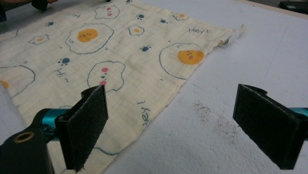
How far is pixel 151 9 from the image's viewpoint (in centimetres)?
31.8

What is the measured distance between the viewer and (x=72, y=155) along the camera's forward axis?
6.4 centimetres

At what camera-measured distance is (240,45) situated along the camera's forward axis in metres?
0.24

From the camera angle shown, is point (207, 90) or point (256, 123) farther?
point (207, 90)

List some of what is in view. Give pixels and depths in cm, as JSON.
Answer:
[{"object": "cloth", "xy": [109, 47], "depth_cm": 23.9}]

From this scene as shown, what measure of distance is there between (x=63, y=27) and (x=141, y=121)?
235 millimetres

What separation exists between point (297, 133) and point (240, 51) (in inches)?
7.79

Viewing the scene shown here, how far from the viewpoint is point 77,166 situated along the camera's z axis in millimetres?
66

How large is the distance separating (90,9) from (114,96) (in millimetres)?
241

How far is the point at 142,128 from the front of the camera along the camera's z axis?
0.506ft

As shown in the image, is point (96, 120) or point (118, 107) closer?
point (96, 120)

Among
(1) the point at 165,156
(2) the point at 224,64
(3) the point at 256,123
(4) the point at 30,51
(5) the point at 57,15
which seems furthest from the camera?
(5) the point at 57,15

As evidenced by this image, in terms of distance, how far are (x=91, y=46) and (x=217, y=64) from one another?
7.33 inches

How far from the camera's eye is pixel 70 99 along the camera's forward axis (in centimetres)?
17.7

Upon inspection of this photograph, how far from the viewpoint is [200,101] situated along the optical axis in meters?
0.17

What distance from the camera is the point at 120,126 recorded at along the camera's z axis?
0.511 ft

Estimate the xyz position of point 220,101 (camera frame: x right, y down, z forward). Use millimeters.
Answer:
(73, 16, 174)

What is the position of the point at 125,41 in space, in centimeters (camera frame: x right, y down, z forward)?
(-4.5, -7.1, 24.7)
